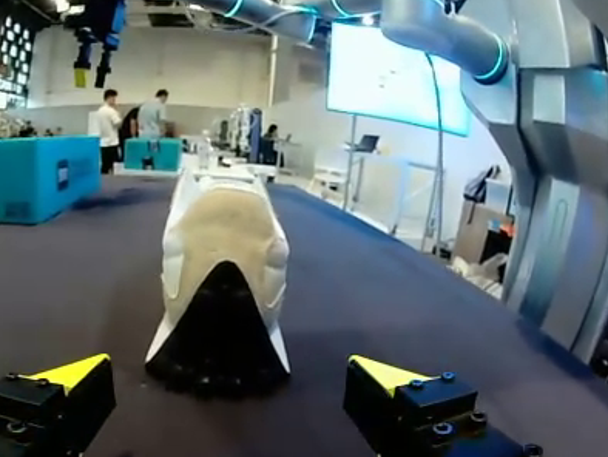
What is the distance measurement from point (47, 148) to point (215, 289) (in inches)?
17.89

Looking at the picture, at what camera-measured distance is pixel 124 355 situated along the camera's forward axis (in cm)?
18.5

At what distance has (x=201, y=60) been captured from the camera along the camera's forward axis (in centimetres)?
626.8

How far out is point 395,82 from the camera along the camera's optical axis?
1968 mm

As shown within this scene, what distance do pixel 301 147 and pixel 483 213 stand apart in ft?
12.14

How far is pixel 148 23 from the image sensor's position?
554.4 centimetres

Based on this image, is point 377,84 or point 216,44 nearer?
point 377,84

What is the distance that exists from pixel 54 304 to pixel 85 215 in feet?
1.05

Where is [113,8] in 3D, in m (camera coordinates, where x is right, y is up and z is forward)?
(-0.311, 0.404, 0.411)

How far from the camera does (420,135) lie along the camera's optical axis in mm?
3417

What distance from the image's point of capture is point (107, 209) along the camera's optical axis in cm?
52.9

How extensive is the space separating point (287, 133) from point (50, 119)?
4969mm

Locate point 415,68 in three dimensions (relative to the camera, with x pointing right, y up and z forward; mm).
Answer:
(797, 1045, 1918)

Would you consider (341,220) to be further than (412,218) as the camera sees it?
No

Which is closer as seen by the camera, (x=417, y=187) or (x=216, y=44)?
(x=417, y=187)

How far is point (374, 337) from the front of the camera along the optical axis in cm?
27.3

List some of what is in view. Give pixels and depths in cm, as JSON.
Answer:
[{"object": "shoe", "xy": [221, 264], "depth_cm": 15.6}]

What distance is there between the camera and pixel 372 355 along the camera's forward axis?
0.803ft
